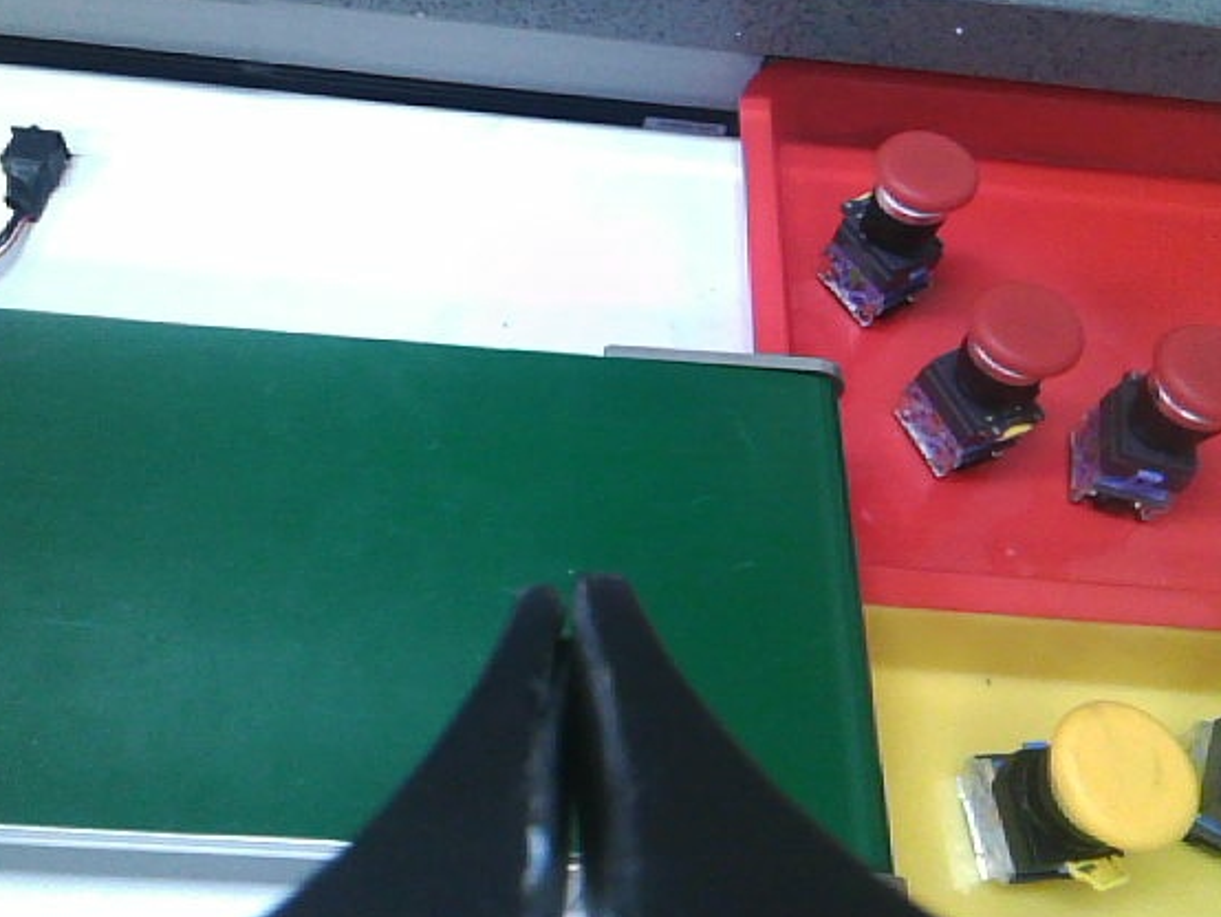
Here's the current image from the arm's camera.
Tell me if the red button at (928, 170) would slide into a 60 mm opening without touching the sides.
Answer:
Yes.
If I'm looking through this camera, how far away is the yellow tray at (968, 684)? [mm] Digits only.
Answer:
370
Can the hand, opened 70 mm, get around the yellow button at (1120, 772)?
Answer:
Yes.
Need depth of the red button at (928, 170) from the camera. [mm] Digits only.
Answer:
394
